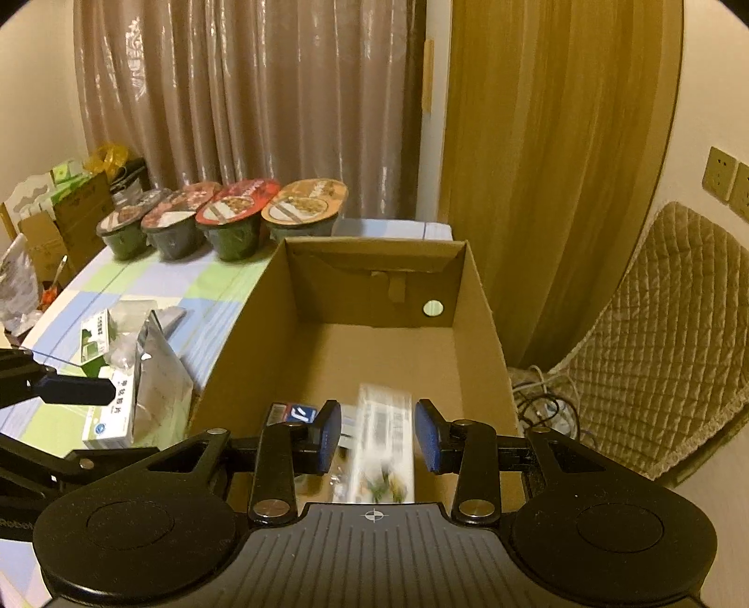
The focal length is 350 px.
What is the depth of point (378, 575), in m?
0.042
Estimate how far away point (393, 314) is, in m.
0.448
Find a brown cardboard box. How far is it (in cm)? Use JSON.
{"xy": [334, 317], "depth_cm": 45.9}
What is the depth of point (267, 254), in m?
0.604
